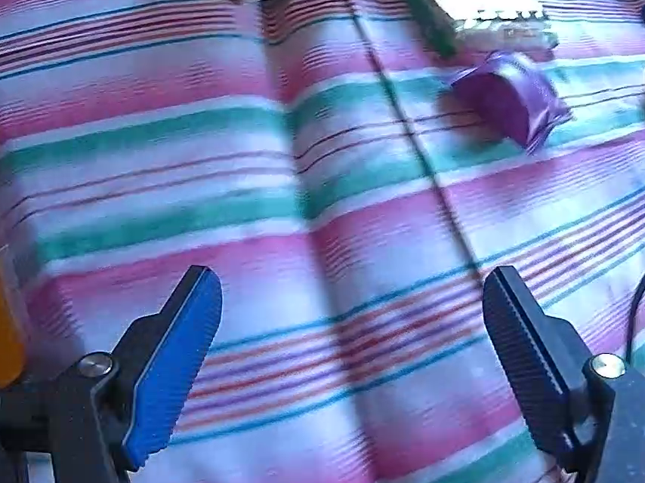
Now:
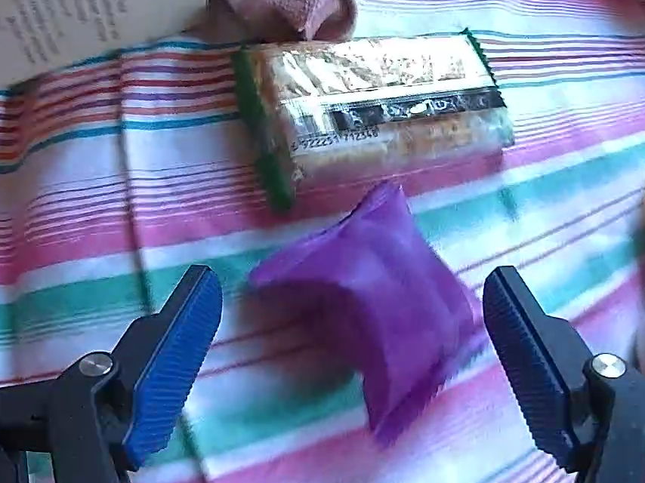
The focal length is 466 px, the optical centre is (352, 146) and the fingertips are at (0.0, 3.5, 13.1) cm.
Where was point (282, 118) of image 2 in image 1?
[444, 12]
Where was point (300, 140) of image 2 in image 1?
[456, 23]
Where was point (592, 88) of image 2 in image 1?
[602, 27]
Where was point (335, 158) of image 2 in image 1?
[473, 35]
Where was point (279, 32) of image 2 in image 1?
out of view
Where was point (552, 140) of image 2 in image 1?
[581, 49]
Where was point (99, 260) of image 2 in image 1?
[359, 75]
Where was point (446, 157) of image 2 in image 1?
[524, 46]
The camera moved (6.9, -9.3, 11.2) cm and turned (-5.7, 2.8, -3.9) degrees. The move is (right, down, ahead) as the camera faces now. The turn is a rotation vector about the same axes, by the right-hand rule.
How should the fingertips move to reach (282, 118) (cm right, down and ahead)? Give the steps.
In image 1: (444, 12)
Lens distortion: small
Without the rotation = (444, 12) rotated by (5.7, -2.8, 3.9) degrees = (434, -32)
Disparity in x = 434 - 282 = 152 px
Pixels from centre = 434 - 352 = 82 px
Depth = (focal length · move right - pixels from centre · move ahead) / disparity = (466 · 6.9 - 82 · 11.2) / 152 = (3215.4 - 918.4) / 152 = 2297 / 152 = 15.1 cm
Right of the camera = (x - centre x) · depth / focal length = (282 - 352) · 15.1 / 466 = -2.3 cm
Down from the camera = (y - centre y) · depth / focal length = (118 - 146) · 15.1 / 466 = -0.9 cm
Offset = (right, down, depth) - fingertips = (-2.3, -0.9, 15.1) - (0.0, 3.5, 13.1) = (-2.3, -4.4, 2.0) cm
Between the fingers? no
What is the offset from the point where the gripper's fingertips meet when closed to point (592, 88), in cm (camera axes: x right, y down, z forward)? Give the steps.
In image 1: (602, 27)
Lens distortion: too large to triangulate
Estimated depth ≈ 24.6 cm
Right of the camera ≈ 14.1 cm
Down from the camera ≈ -3.4 cm
Offset = (right, down, depth) - fingertips = (14.1, -3.4, 24.6) - (0.0, 3.5, 13.1) = (14.1, -6.9, 11.5) cm
Between the fingers? no
